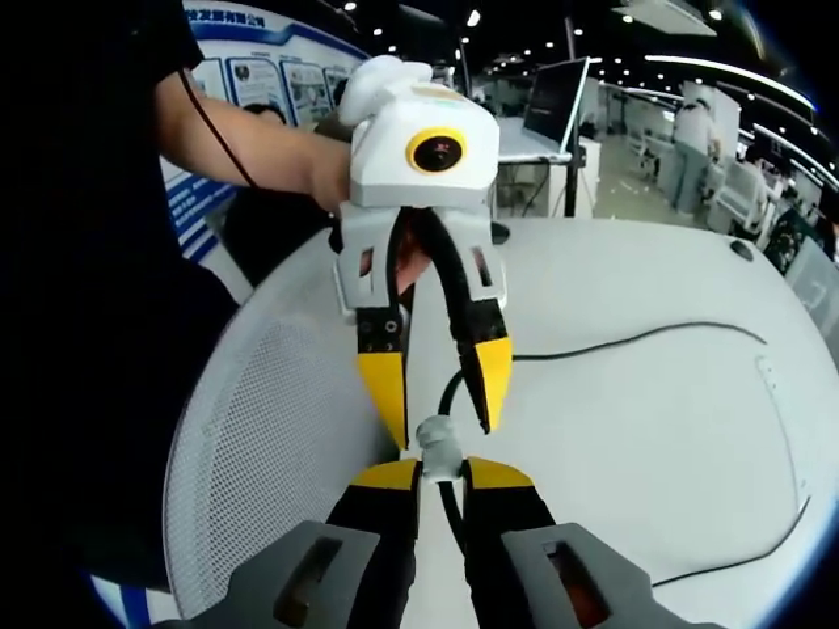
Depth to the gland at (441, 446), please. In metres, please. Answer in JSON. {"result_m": 0.116}
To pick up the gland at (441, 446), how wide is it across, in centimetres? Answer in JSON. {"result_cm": 1.7}
